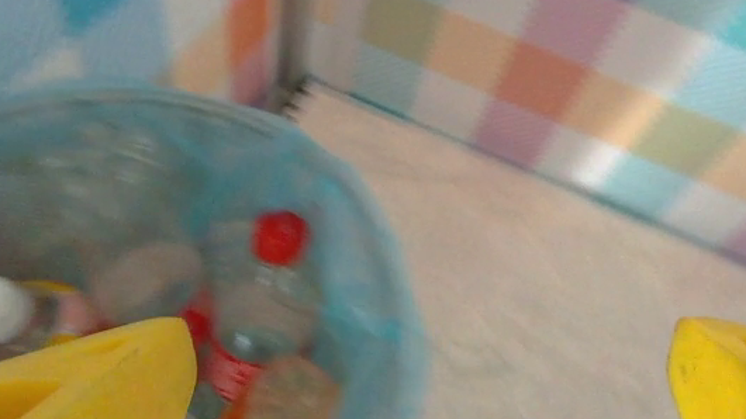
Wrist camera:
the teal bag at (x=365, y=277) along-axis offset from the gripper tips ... 13.6 cm
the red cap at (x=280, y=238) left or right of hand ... left
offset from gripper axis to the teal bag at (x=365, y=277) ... left 2.9 cm and down 10.0 cm
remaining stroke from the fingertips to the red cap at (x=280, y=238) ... 18.5 cm
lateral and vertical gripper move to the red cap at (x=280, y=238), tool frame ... left 8.2 cm and down 11.3 cm
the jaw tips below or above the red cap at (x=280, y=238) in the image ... below
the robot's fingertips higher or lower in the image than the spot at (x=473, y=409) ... higher
